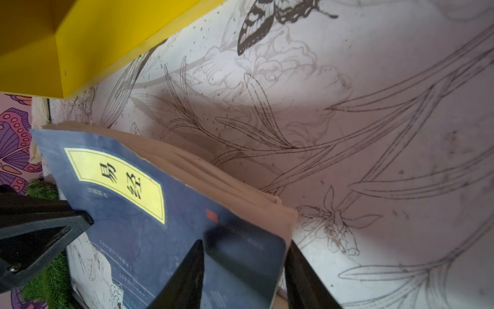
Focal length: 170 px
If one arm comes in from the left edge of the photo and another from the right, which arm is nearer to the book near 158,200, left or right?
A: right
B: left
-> B
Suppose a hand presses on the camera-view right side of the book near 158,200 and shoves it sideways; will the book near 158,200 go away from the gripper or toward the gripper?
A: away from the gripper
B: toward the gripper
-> A
